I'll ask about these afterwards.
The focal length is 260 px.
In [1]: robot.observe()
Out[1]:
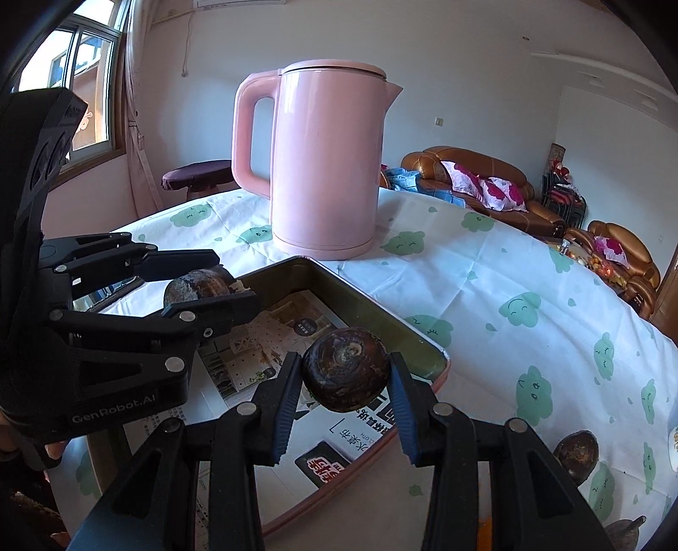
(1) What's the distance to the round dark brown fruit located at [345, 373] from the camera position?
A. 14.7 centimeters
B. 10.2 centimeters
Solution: B
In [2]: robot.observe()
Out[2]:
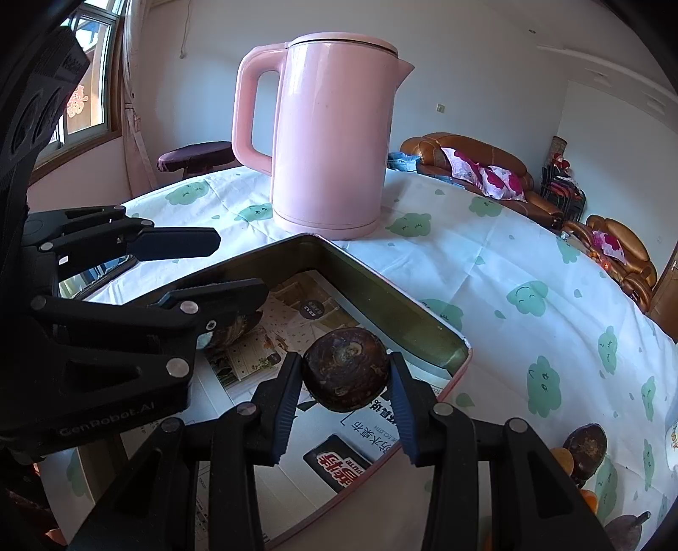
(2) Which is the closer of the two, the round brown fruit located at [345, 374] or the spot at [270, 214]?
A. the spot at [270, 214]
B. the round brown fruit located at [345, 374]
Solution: B
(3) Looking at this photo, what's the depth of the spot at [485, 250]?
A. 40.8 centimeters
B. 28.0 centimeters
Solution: B
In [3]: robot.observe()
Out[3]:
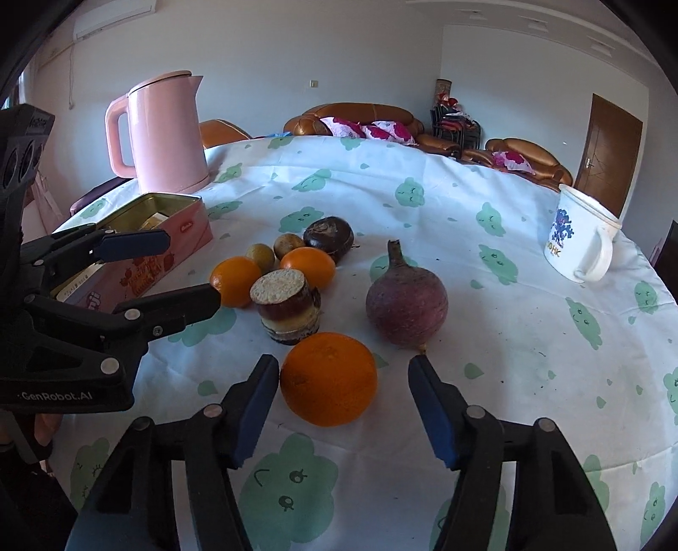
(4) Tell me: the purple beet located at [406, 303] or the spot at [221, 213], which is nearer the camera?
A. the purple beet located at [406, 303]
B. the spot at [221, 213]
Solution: A
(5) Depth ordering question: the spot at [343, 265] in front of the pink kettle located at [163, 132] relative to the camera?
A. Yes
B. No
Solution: A
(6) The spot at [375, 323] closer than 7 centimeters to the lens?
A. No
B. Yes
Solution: A
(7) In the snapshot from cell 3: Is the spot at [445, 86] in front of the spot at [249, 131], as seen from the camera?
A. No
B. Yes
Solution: A
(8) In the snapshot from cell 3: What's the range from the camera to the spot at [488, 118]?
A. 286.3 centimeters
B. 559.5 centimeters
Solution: A
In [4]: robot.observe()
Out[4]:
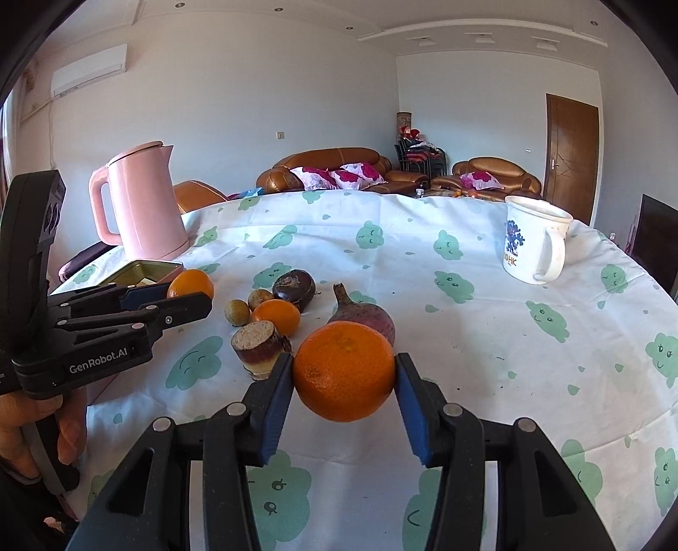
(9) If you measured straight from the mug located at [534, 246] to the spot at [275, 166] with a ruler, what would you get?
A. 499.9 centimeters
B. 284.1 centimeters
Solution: B
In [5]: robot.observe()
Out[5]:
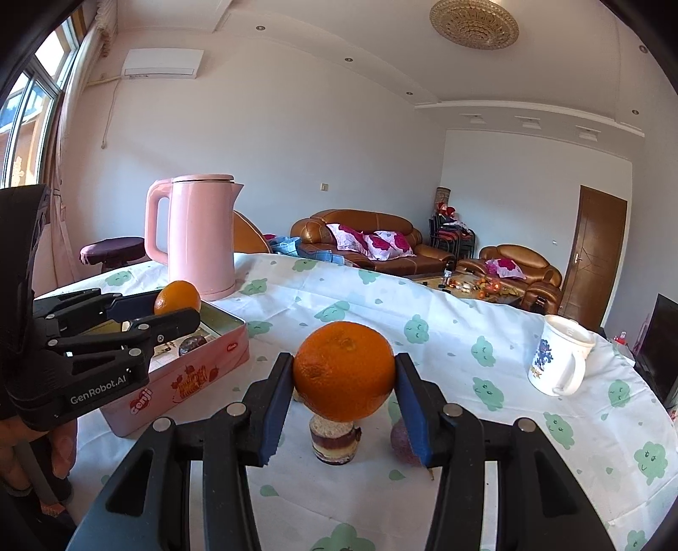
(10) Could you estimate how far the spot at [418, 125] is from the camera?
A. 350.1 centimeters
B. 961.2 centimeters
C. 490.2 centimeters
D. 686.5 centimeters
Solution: A
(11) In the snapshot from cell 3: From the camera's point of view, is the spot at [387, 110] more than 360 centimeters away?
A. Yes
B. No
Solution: B
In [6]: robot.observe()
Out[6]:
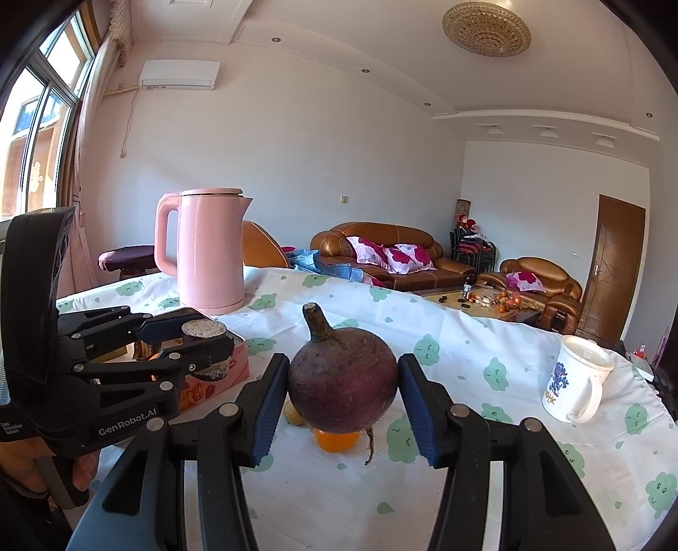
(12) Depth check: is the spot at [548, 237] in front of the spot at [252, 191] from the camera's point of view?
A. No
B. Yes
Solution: A
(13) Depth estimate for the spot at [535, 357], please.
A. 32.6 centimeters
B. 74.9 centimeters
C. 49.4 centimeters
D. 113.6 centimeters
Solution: A
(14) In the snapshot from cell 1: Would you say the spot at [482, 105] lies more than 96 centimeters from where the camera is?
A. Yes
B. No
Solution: A
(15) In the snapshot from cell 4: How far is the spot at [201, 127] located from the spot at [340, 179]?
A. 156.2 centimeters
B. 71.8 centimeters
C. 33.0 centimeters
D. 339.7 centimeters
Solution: A
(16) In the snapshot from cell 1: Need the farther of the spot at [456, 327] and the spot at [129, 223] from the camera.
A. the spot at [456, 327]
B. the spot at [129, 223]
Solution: B
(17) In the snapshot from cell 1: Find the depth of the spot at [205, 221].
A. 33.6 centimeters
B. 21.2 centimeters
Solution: A
